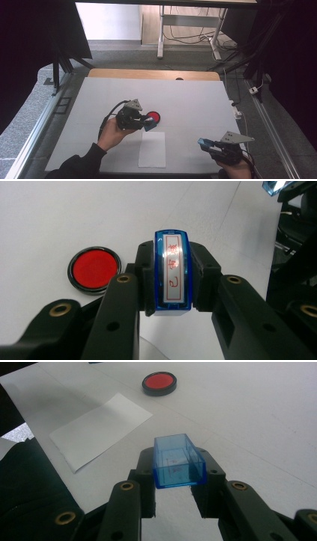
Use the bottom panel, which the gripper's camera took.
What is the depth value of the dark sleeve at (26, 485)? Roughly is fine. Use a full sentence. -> The dark sleeve at (26, 485) is at a depth of 23 cm.
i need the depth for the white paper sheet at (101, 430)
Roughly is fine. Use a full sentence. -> The camera sees the white paper sheet at (101, 430) at a depth of 27 cm.
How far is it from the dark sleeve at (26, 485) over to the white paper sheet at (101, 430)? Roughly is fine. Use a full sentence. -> The estimated distance from the white paper sheet at (101, 430) to the dark sleeve at (26, 485) is 13 cm.
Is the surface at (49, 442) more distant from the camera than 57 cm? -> No
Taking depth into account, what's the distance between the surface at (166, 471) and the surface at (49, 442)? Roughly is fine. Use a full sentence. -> The surface at (166, 471) and the surface at (49, 442) sit about 27 cm from each other.
